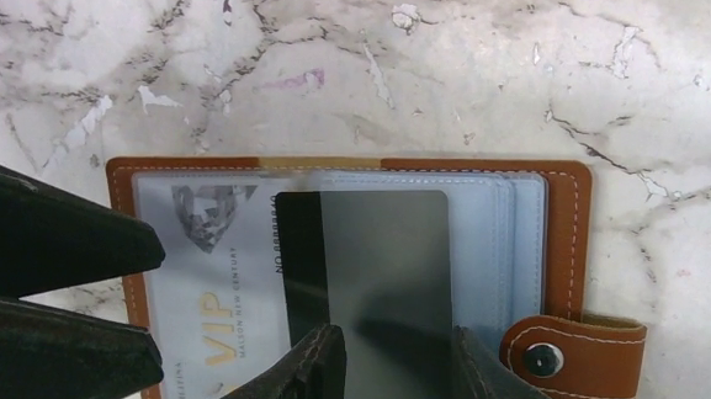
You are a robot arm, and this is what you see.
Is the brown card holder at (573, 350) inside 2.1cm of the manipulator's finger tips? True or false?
false
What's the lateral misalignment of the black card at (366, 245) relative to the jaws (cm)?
0.9cm left
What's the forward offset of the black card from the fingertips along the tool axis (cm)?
2.4cm
